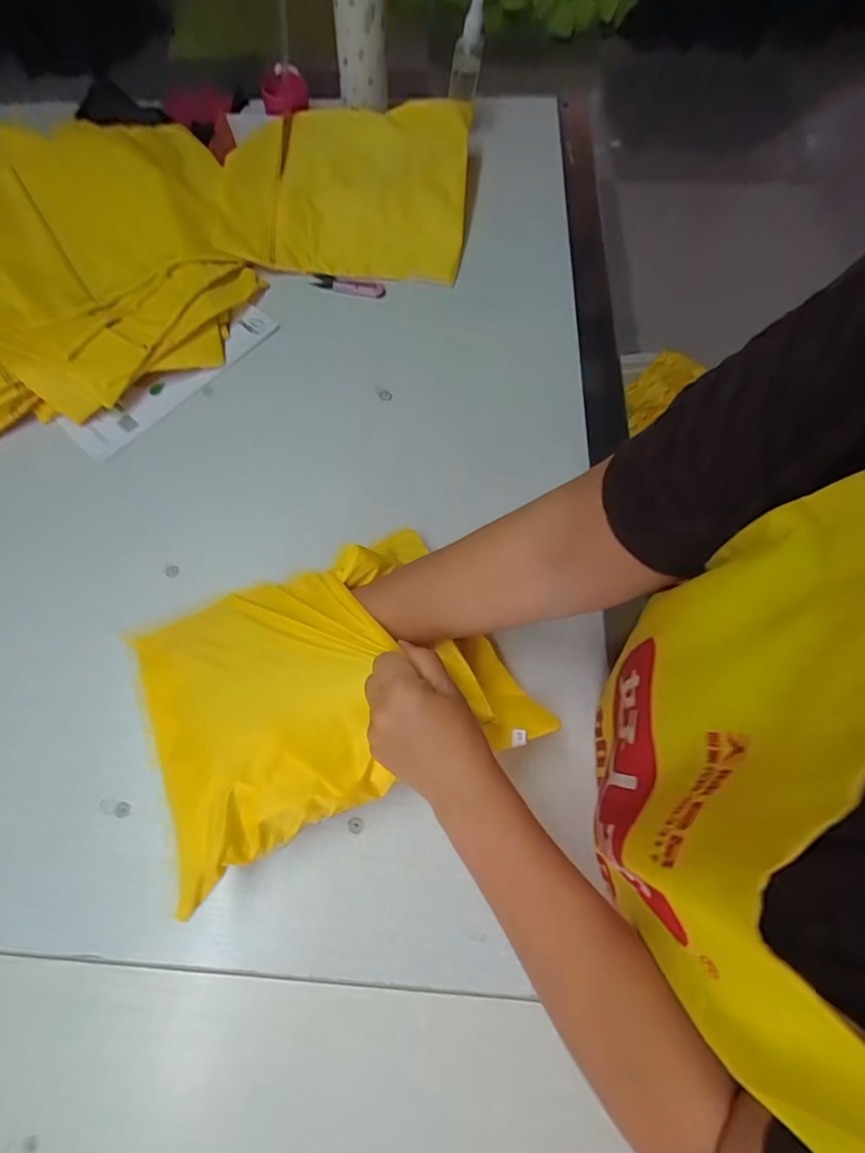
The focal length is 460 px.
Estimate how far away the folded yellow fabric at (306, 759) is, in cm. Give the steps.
Opposite edges: (176, 916), (559, 720)
Real size ≈ 36.8 cm
Size in pixels = √((559 - 176)² + (916 - 720)²) = 430 px
Depth = focal length · real size / size in pixels = 460 · 36.8 / 430 = 39.4 cm
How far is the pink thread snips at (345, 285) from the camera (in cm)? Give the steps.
Opposite edges: (313, 283), (386, 292)
Real size ≈ 9.9 cm
Size in pixels = √((386 - 313)² + (292 - 283)²) = 74 px
Depth = focal length · real size / size in pixels = 460 · 9.9 / 74 = 61.5 cm
